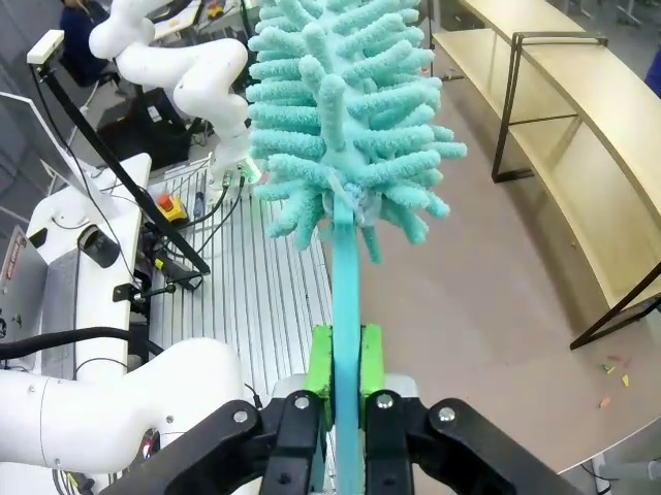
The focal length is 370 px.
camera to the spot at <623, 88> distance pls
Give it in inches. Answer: 15.6 in.
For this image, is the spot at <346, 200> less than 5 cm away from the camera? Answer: No.
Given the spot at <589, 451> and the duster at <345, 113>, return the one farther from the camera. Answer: The spot at <589, 451>.
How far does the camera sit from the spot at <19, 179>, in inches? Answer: 101.3 in.
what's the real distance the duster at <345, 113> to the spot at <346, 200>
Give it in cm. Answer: 2.8 cm.
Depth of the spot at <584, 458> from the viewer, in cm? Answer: 45.3 cm.
